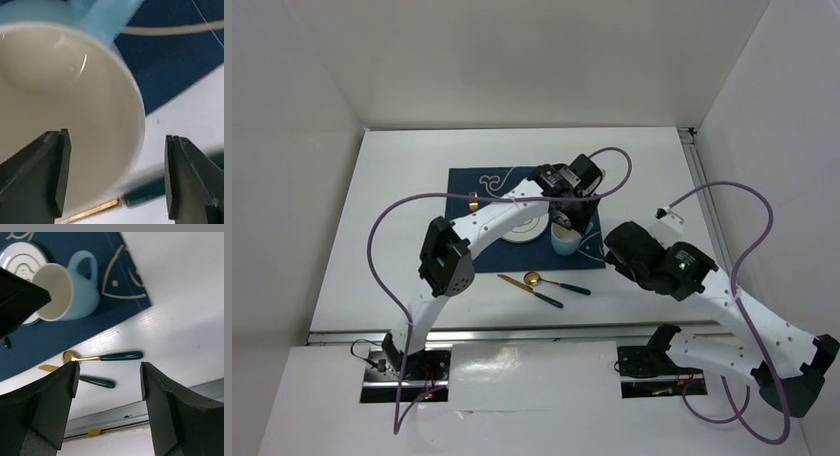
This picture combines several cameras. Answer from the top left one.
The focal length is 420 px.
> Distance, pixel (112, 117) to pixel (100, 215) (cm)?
14.7 cm.
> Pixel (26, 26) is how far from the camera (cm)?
14.0 cm.
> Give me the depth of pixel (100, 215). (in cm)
30.8 cm.
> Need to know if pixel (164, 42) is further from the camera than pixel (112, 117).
Yep.
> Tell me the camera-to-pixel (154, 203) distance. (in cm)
31.0 cm.
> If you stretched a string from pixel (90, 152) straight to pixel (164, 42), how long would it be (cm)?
10.0 cm.
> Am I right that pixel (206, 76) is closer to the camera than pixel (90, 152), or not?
Nope.
